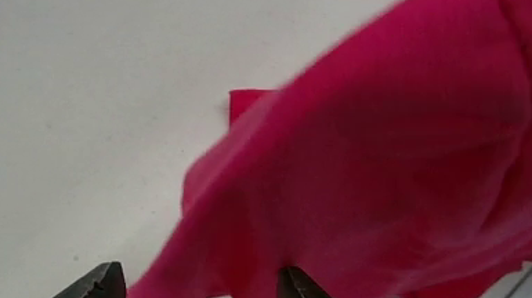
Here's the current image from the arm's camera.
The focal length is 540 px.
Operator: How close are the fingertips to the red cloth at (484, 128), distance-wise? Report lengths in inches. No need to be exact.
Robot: 3 in
